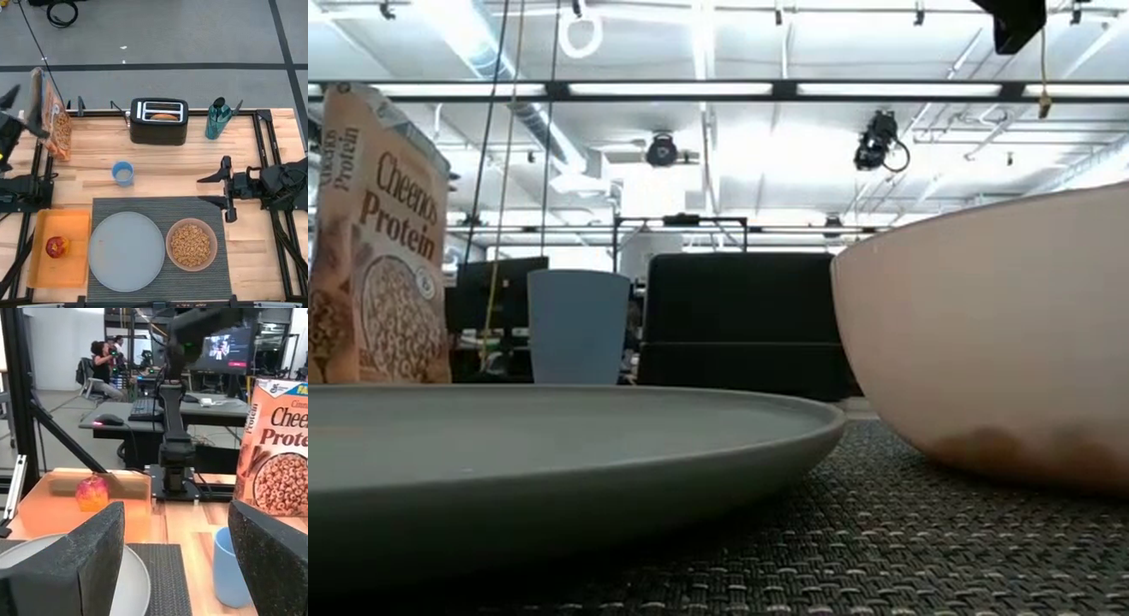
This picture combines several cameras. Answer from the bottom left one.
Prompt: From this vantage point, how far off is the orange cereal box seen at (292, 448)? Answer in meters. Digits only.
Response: 0.616

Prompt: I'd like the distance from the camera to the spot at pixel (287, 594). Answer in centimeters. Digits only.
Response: 6.7

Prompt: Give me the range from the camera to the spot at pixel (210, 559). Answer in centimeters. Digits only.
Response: 50.8

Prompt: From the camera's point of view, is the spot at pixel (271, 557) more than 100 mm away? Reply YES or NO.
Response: NO

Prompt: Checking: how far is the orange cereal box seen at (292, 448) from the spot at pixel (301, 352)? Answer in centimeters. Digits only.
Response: 485.9

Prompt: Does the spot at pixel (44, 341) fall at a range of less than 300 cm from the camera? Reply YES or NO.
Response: NO

